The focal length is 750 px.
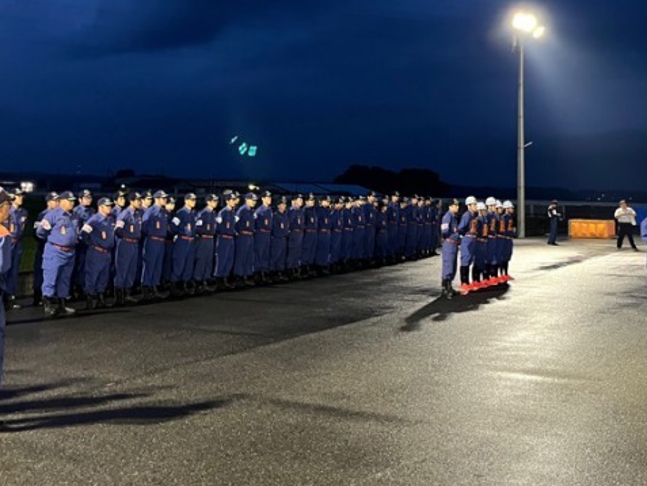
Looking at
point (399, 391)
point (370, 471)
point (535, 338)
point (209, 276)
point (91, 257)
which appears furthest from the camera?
point (209, 276)

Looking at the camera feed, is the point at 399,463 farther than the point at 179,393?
No

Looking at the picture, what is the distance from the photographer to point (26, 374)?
8.26 m

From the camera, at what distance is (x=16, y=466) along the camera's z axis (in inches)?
210

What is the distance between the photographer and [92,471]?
16.9 feet

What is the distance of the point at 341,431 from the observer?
5.91 m

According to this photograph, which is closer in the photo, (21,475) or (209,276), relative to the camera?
(21,475)

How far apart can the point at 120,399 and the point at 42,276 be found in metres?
6.45

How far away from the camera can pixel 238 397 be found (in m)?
7.07

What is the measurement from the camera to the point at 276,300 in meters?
14.1

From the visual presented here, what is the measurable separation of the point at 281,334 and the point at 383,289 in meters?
5.52

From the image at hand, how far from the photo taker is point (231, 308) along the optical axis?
13.0 m

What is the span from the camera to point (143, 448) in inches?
221

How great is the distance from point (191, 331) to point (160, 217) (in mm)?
4091

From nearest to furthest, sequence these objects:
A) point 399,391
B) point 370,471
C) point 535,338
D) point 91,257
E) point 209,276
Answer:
point 370,471 < point 399,391 < point 535,338 < point 91,257 < point 209,276

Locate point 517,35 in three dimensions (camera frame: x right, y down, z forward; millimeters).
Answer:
(8373, -8926, 31888)

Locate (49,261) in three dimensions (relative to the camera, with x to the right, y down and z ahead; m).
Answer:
(-4.37, 0.30, 12.50)

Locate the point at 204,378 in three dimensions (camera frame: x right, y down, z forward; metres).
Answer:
(-1.22, 1.39, 7.88)

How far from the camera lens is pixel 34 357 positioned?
30.0 feet

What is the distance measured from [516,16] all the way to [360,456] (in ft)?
95.9

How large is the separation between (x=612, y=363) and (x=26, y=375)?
20.9 ft

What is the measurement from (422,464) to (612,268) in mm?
16196

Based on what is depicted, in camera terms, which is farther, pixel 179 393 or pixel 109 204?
pixel 109 204
